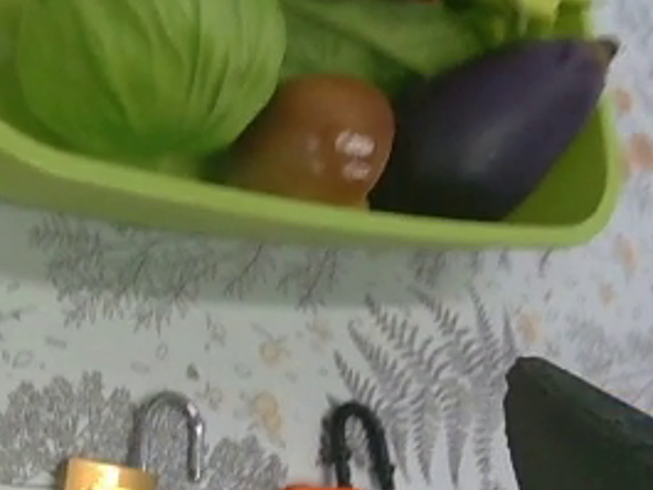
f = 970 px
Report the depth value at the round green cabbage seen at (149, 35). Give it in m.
roughly 0.322m

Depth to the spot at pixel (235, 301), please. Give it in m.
roughly 0.419m

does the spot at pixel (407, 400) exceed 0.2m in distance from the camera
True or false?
true

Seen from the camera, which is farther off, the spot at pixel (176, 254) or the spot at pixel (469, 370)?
the spot at pixel (469, 370)

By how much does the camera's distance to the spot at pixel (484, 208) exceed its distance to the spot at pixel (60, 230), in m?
roughly 0.068m

